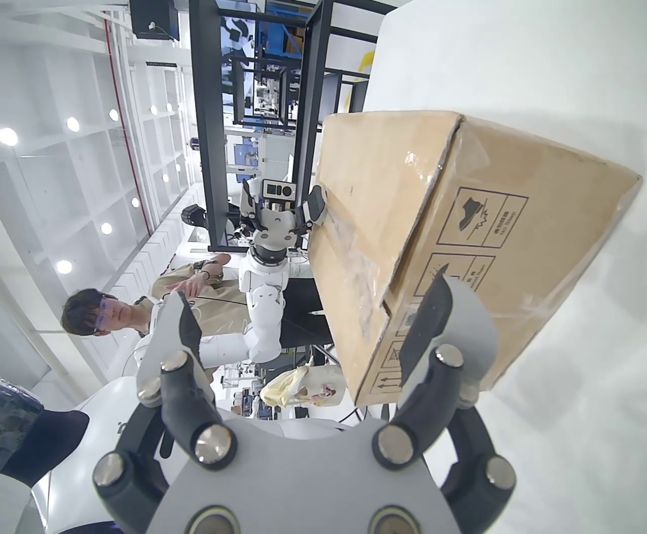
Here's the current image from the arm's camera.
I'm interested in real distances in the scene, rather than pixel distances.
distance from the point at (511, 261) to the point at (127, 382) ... 68 cm
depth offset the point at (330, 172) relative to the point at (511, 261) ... 16 cm
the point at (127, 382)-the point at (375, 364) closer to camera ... The point at (375, 364)
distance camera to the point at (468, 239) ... 15 cm
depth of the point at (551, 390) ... 21 cm
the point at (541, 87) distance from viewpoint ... 21 cm
